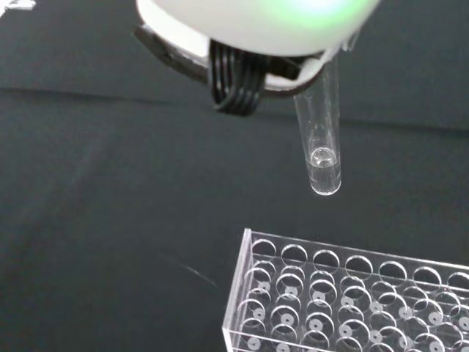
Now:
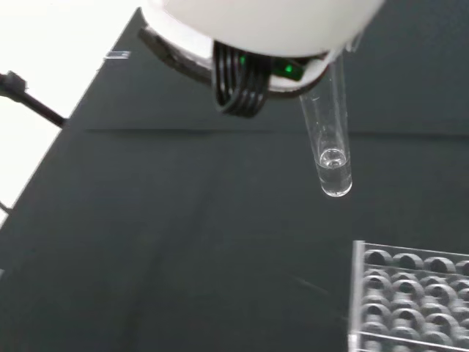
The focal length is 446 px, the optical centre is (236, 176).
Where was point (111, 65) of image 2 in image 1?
[12, 15]
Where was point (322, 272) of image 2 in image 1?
[208, 260]
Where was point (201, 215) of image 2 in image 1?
[85, 190]
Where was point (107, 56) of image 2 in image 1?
[9, 5]
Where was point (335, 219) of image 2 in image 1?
[231, 204]
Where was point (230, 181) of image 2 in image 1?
[125, 155]
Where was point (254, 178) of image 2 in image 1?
[152, 153]
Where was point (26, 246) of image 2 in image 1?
out of view
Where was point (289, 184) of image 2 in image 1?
[189, 163]
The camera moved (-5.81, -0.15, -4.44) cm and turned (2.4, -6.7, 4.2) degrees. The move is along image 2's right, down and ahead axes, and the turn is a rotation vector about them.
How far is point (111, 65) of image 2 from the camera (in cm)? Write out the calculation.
Match in image 1: (12, 15)
Lens distortion: small
Without the rotation = (12, 15) rotated by (-2.4, 6.7, -4.2) degrees = (67, 57)
Disparity in x = 67 - 111 = -44 px
Pixels from centre = 67 - 236 = -169 px
Depth = (focal length * move right - pixels from centre * move ahead) / disparity = (446 * (-5.81) - (-169) * (-4.44)) / (-44) = (-2591.26 - 750.36) / (-44) = -3341.62 / (-44) = 75.9 cm
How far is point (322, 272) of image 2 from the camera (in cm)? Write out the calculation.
Match in image 1: (208, 260)
Lens distortion: small
Without the rotation = (208, 260) rotated by (-2.4, 6.7, -4.2) degrees = (267, 279)
Disparity in x = 267 - 322 = -55 px
Pixels from centre = 267 - 236 = 31 px
Depth = (focal length * move right - pixels from centre * move ahead) / disparity = (446 * (-5.81) - 31 * (-4.44)) / (-55) = (-2591.26 - (-137.64)) / (-55) = -2453.62 / (-55) = 44.6 cm
